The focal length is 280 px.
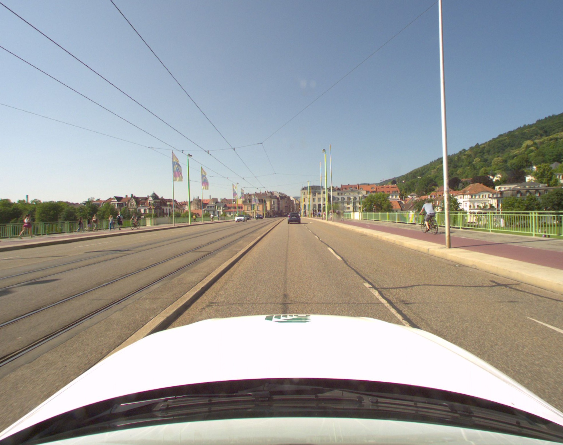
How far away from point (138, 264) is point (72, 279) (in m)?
1.82

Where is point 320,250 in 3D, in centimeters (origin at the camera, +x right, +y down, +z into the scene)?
(147, 106, 1061)

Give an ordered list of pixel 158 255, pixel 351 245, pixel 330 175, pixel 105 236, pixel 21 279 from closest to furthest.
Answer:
pixel 21 279
pixel 158 255
pixel 351 245
pixel 105 236
pixel 330 175

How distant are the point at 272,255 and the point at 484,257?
20.3 ft

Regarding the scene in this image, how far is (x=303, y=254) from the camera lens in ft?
32.2

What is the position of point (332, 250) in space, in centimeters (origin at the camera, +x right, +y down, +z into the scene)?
(192, 105, 1057)

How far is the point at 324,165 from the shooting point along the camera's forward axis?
1634 inches

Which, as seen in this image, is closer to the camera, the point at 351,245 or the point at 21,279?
the point at 21,279

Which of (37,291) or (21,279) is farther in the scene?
(21,279)

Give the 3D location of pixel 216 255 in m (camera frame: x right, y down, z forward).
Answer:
(-2.14, 1.08, 9.25)

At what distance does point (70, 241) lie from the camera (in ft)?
61.4

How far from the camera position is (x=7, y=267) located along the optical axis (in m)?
9.19

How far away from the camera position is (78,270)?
7507 millimetres

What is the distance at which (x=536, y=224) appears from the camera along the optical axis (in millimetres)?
11412

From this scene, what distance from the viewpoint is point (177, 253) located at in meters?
10.2

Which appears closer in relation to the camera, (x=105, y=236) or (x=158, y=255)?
(x=158, y=255)

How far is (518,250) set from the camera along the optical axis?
8.28m

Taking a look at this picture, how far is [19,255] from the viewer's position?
40.8 feet

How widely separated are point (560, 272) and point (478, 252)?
2585 millimetres

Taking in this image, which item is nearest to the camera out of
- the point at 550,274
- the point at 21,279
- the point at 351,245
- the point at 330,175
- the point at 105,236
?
the point at 550,274

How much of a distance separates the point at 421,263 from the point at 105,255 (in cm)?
1069

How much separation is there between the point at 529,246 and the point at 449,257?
9.62 ft

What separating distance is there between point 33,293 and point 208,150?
501 inches
